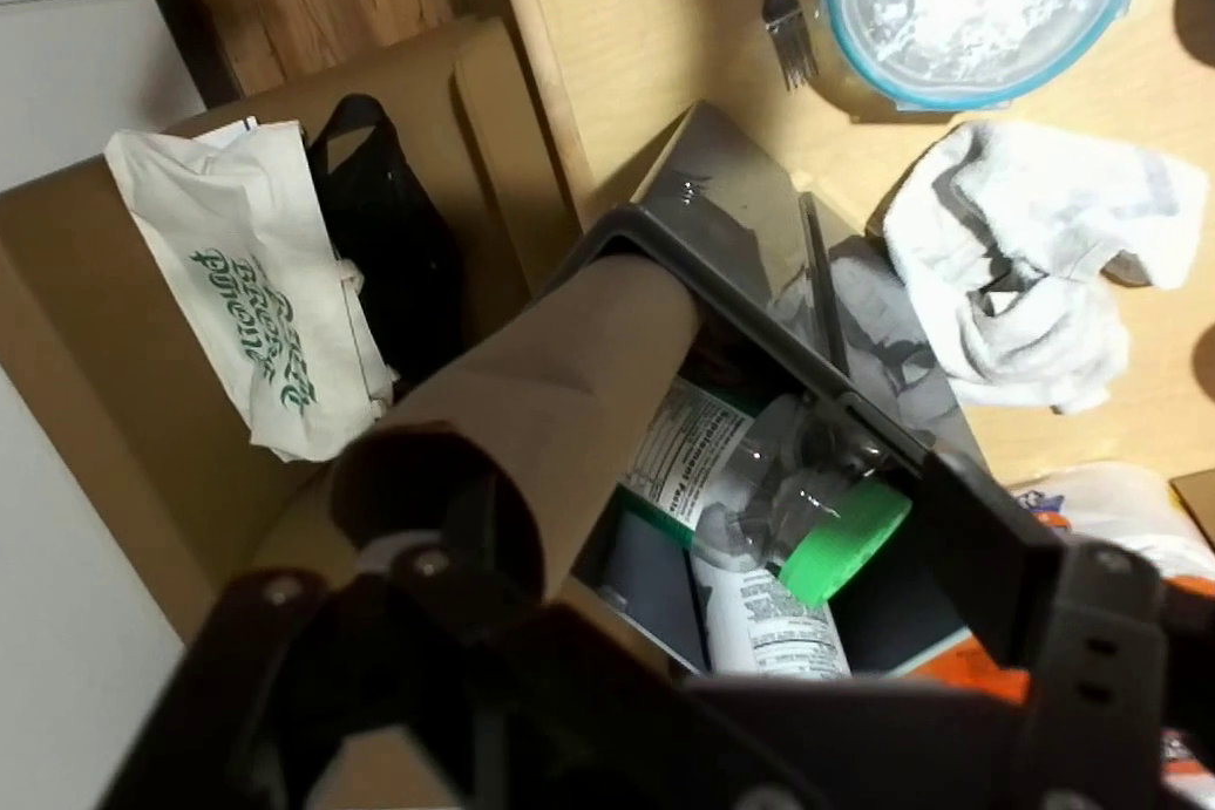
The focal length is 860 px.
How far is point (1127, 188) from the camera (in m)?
0.554
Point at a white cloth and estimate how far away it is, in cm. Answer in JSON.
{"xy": [1033, 204], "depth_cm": 55.9}
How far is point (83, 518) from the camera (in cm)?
107.1
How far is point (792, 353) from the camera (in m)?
0.313
